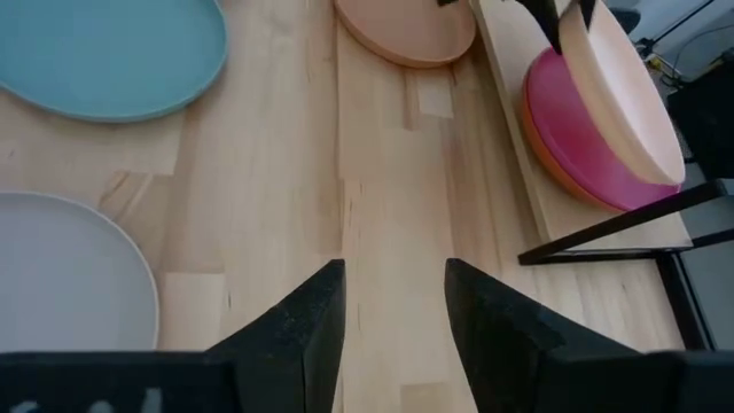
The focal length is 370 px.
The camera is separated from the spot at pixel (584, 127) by 36.4cm.
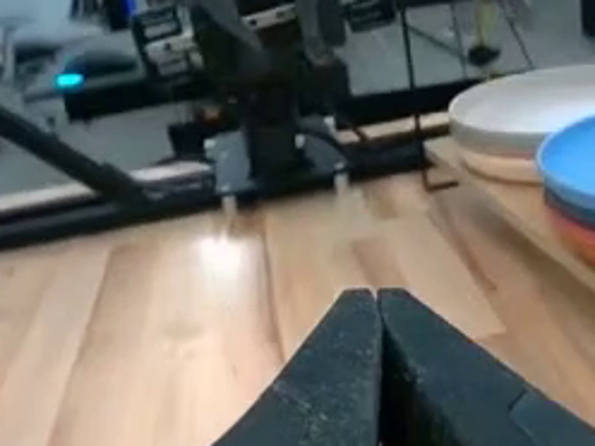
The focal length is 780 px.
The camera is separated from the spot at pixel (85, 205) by 77.4cm.
